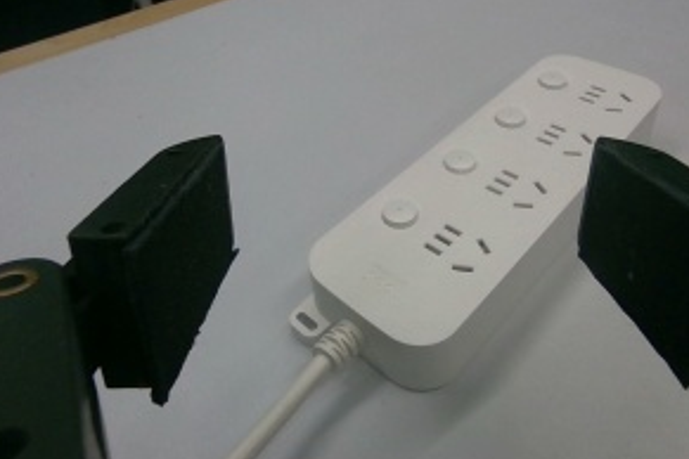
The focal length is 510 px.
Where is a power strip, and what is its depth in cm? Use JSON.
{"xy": [425, 266], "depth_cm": 19.1}
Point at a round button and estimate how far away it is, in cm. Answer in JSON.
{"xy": [398, 209], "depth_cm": 21.2}
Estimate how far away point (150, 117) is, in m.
0.35
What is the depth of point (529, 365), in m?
0.19
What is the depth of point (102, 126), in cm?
34.3
